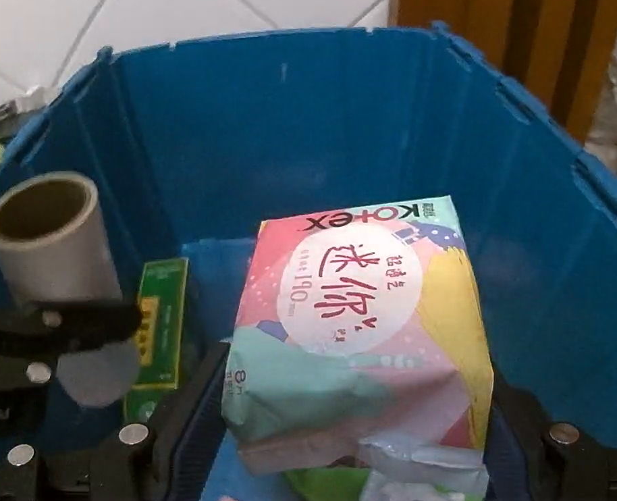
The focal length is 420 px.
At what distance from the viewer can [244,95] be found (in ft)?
1.517

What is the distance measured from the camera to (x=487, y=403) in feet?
0.298

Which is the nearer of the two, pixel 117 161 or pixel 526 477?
pixel 526 477

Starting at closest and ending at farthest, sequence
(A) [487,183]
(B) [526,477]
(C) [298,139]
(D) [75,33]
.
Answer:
(B) [526,477], (A) [487,183], (C) [298,139], (D) [75,33]

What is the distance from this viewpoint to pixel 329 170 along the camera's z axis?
1.760 feet

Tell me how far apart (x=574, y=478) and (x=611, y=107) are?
0.934 meters

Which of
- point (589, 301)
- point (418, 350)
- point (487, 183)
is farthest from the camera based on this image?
point (487, 183)

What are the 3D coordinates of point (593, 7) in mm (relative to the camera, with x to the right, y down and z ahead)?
(534, -467, 557)

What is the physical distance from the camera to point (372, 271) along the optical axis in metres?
0.117

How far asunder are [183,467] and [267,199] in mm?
496

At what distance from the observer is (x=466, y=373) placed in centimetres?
8.9

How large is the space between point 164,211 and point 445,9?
55.7cm

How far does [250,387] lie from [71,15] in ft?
2.725

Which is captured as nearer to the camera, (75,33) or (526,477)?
(526,477)

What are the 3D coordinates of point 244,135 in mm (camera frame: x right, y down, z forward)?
(-81, -140, 495)

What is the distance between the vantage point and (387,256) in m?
0.120

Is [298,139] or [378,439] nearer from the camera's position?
[378,439]

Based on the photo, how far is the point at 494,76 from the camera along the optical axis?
29.5cm

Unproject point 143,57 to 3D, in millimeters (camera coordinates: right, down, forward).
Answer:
(-196, -220, 419)

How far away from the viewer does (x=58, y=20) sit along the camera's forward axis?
0.611 m

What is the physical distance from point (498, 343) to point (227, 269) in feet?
1.191

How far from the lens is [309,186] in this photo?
1.801 ft

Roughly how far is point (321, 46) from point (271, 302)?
15.69 inches
